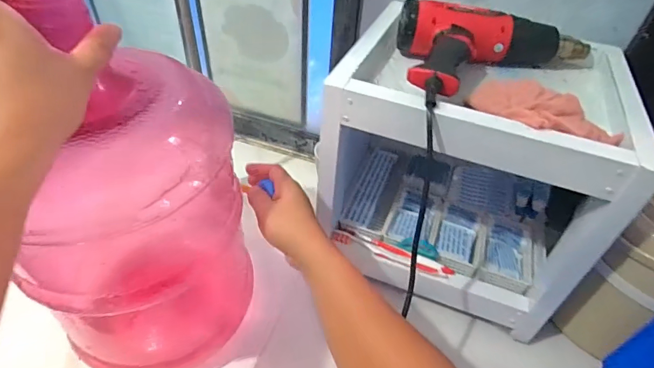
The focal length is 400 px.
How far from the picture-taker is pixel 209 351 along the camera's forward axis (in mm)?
576

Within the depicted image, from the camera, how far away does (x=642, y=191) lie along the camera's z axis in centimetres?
38.4

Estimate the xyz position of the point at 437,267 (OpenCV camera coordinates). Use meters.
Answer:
(0.165, 0.123, 0.600)

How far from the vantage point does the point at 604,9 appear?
590mm

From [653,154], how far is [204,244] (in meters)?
0.525

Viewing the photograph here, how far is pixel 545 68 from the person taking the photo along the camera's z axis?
56.7 cm

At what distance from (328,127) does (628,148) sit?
0.325 m

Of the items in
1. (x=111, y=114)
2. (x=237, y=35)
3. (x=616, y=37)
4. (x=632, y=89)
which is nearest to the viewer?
(x=111, y=114)

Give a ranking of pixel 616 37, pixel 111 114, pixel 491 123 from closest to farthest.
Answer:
pixel 111 114, pixel 491 123, pixel 616 37

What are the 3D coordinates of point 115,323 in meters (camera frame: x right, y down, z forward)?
(-0.257, 0.168, 0.506)

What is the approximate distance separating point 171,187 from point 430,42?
1.253ft

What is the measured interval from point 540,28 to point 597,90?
0.114m

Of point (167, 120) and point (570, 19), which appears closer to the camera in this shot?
point (167, 120)

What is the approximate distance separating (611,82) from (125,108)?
0.572 metres

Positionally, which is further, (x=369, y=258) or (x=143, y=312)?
(x=369, y=258)

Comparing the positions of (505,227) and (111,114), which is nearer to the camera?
(111,114)

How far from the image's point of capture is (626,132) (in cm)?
42.1

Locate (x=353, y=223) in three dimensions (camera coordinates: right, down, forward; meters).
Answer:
(0.044, 0.064, 0.663)

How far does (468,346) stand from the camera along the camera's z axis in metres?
0.618

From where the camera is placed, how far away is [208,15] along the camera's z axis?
766mm

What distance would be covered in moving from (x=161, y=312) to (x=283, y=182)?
239 millimetres

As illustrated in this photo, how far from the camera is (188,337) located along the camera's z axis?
558 mm

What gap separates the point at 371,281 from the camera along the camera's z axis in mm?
643
